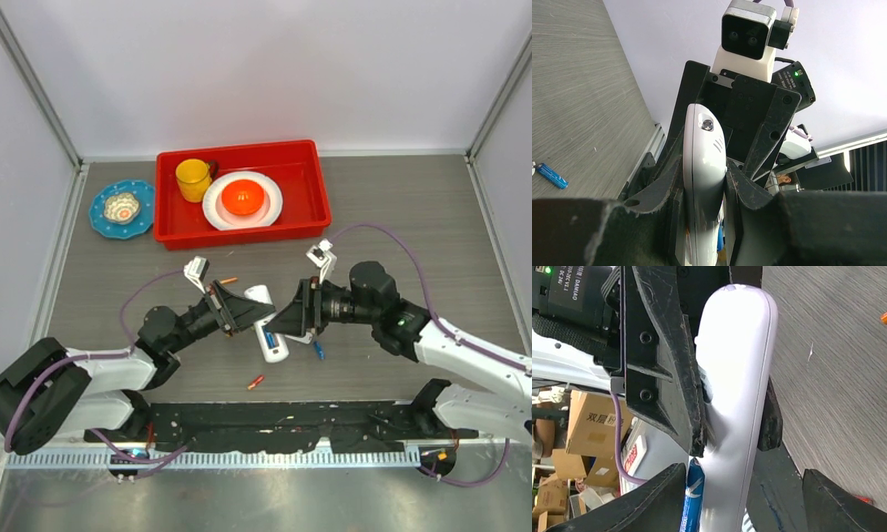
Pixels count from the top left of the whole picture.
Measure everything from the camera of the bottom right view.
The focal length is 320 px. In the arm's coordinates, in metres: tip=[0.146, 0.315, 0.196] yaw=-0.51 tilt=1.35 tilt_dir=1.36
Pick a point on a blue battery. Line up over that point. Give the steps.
Blue battery: at (694, 500)
Where the gripper would land: (743, 472)
Gap right in the image ≈ -0.011 m
Gap up in the image ≈ -0.014 m
Image right, in the arm's axes = (cos(yaw), sin(yaw)) = (cos(-0.51), sin(-0.51)) = (0.873, -0.488)
Image up, in the arm's axes = (-sin(yaw), cos(yaw)) = (0.488, 0.873)
Move = gap right · image right + gap up · image up = -0.011 · (0.873, -0.488) + (-0.014) · (0.488, 0.873) = (-0.016, -0.007) m
Target = tip + move = (0.146, 0.315) + (-0.016, -0.007) = (0.130, 0.308) m
Distance to move = √((-0.016)² + (-0.007)²) = 0.017 m
Lined up to begin with (within 0.02 m)? 0.017 < 0.02, so yes
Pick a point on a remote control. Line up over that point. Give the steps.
Remote control: at (732, 441)
Where the gripper would land: (743, 472)
Gap right in the image ≈ 0.023 m (measured in the arm's xy plane; from this camera angle, the point appears left of the landing spot)
Gap up in the image ≈ 0.005 m
Image right, in the arm's axes = (cos(yaw), sin(yaw)) = (cos(-0.51), sin(-0.51)) = (0.873, -0.488)
Image up, in the arm's axes = (-sin(yaw), cos(yaw)) = (0.488, 0.873)
Move = gap right · image right + gap up · image up = 0.023 · (0.873, -0.488) + 0.005 · (0.488, 0.873) = (0.023, -0.007) m
Target = tip + move = (0.146, 0.315) + (0.023, -0.007) = (0.169, 0.308) m
Distance to move = √(0.023² + (-0.007)²) = 0.024 m
Lined up to begin with (within 0.02 m)? 0.024 ≥ 0.02, so no
